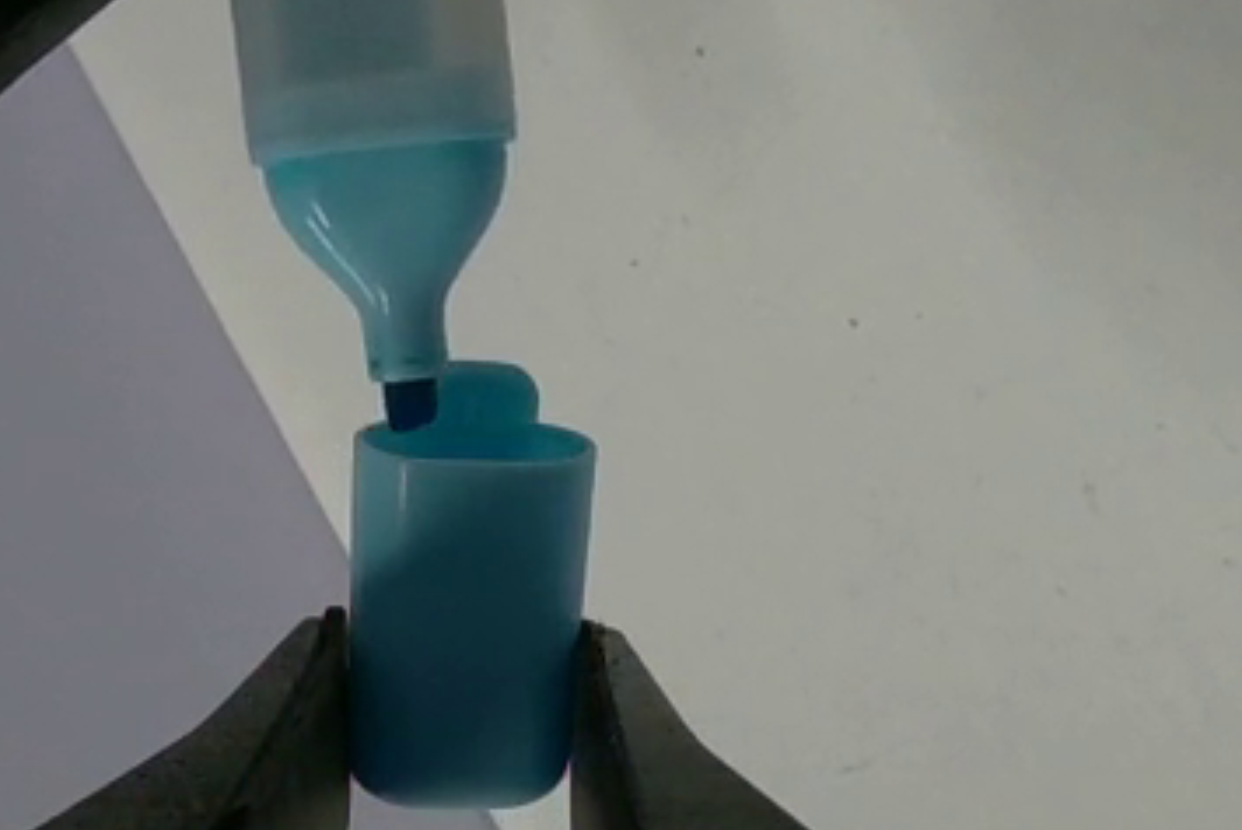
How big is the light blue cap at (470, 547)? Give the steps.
Physical size ≈ 4.4 cm
Edge pixels: (461, 807), (477, 366)
Size in the image = √((477 − 461)² + (807 − 366)²) = 441 px
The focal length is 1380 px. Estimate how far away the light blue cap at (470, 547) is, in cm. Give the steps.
Distance = focal length × physical size / size in the image = 1380 × 4.4 / 441 = 13.8 cm
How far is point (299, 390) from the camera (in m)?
0.692
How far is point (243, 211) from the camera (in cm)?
65.3
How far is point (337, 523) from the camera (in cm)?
72.3
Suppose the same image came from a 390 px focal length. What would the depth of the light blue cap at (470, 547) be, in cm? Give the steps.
Distance = focal length × physical size / size in the image = 390 × 4.4 / 441 = 3.9 cm
